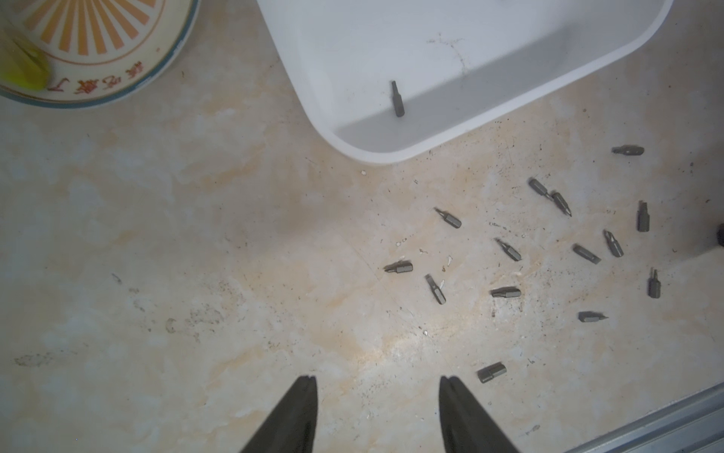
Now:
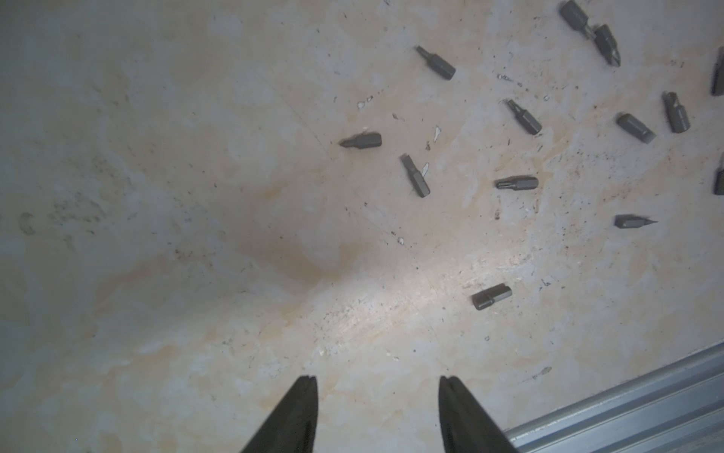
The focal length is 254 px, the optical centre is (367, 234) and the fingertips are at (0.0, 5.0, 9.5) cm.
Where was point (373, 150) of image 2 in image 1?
[406, 273]
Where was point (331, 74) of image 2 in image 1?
[379, 226]
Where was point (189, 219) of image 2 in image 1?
[280, 320]
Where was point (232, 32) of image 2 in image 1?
[317, 203]
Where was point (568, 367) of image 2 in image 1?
[553, 425]
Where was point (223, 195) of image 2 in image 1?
[303, 304]
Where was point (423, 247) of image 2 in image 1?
[441, 336]
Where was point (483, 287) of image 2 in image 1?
[485, 365]
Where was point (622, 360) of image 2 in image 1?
[594, 419]
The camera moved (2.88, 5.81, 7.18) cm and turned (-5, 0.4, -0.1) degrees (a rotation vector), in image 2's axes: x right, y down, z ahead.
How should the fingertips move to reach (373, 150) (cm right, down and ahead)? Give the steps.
Match in image 1: (406, 273)
Lens distortion: small, but non-square pixels can throw off triangulation
Estimated depth ≈ 15.0 cm
Right of the camera ≈ 0.4 cm
Down from the camera ≈ -4.6 cm
From the fingertips = (right, down, depth) - fingertips = (0.4, -4.6, 15.0) - (0.0, 5.0, 9.5) = (0.4, -9.6, 5.5) cm
If I closed now, would that point be between the fingertips? no
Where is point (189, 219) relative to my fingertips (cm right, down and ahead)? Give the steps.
Match in image 1: (280, 320)
Lens distortion: small
Corrected for the turn = (280, 320) rotated by (5, -0.4, 0.1) degrees = (280, 296)
Disparity in x = 280 - 189 = 91 px
Pixels from centre = 280 - 367 = -87 px
Depth = (focal length · move right - pixels from centre · move ahead) / disparity = (254 · 2.88 - (-87) · 7.18) / 91 = (731.52 - (-624.66)) / 91 = 1356.18 / 91 = 14.9 cm
Right of the camera = (x - centre x) · depth / focal length = (189 - 367) · 14.9 / 254 = -10.4 cm
Down from the camera = (y - centre y) · depth / focal length = (219 - 234) · 14.9 / 254 = -0.9 cm
From the fingertips = (right, down, depth) - fingertips = (-10.4, -0.9, 14.9) - (0.0, 5.0, 9.5) = (-10.4, -5.9, 5.4) cm
If I closed now, would that point be between the fingertips? no
